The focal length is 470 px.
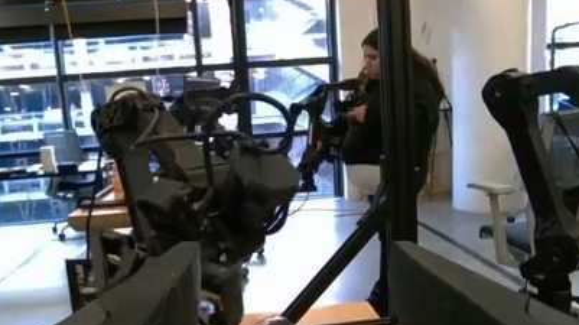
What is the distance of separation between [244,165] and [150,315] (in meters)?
0.377

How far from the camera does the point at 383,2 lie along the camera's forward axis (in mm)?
653

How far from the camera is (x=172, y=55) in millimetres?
4384

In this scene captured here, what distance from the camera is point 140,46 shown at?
4343 mm

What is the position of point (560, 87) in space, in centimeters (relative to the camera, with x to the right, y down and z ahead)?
(38.2, -10.5, 69.0)

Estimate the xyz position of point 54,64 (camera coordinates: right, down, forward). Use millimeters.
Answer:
(-2202, -918, 4248)

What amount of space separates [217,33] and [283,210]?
4206 millimetres

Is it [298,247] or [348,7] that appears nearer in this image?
[298,247]

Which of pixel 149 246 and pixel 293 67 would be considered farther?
pixel 293 67

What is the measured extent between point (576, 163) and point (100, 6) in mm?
3991

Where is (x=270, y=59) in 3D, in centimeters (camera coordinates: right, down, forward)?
(-19.3, -99.8, 462.1)

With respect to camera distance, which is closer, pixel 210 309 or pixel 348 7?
pixel 210 309

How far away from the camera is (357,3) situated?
4555 millimetres

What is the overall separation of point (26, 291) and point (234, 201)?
132.51 inches

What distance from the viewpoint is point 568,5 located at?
453.8 cm

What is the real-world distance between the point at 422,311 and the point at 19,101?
489.8 centimetres

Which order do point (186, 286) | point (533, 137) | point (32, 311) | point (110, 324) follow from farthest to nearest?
point (32, 311)
point (533, 137)
point (186, 286)
point (110, 324)

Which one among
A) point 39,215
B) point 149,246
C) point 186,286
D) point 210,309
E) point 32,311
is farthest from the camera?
point 39,215

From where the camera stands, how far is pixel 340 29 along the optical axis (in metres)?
4.553

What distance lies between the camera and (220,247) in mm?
445

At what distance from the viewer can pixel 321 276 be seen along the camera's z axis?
682 millimetres

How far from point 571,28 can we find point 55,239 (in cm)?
519.6

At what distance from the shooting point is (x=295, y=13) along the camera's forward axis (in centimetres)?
461.4
